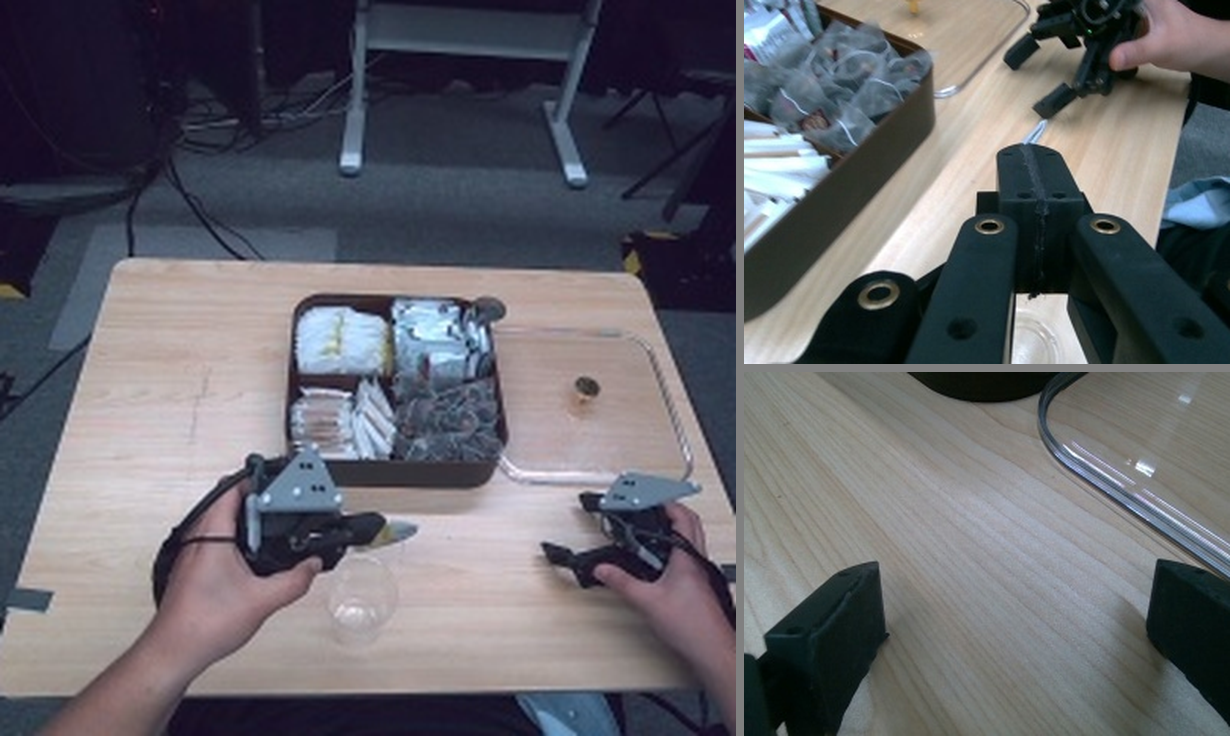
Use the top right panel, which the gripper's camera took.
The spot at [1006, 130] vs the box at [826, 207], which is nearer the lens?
The box at [826, 207]
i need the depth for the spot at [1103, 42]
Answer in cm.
30.9 centimetres
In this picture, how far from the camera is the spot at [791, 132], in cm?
24.6 centimetres
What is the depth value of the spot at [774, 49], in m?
0.298 metres
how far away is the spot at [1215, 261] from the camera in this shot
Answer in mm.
283 millimetres
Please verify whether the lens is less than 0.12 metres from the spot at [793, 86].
No
